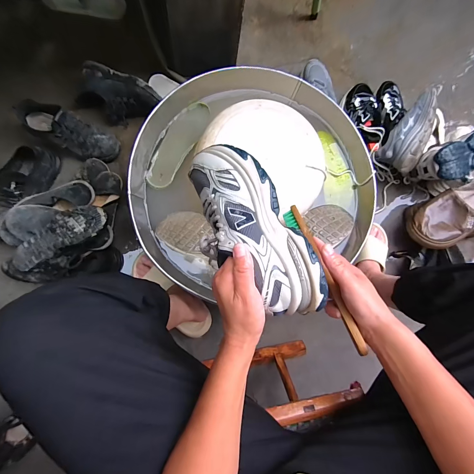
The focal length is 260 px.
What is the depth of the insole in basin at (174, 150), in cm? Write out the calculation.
Opposite edges: (202, 102), (150, 185)
Real span across the line of sight ≈ 25.5 cm
Apparent span = √((202 − 150)² + (185 − 102)²) = 98 px
Depth = focal length × real span ÷ apparent span = 260 × 25.5 ÷ 98 = 67.7 cm
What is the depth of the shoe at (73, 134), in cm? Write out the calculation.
Opposite edges: (17, 104), (117, 157)
Real span across the line of sight ≈ 31.5 cm
Apparent span = √((117 − 17)² + (157 − 104)²) = 113 px
Depth = focal length × real span ÷ apparent span = 260 × 31.5 ÷ 113 = 72.5 cm
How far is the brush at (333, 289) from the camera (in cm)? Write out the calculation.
Opposite edges: (288, 211), (368, 351)
Real span across the line of sight ≈ 23.7 cm
Apparent span = √((368 − 288)² + (351 − 211)²) = 161 px
Depth = focal length × real span ÷ apparent span = 260 × 23.7 ÷ 161 = 38.3 cm
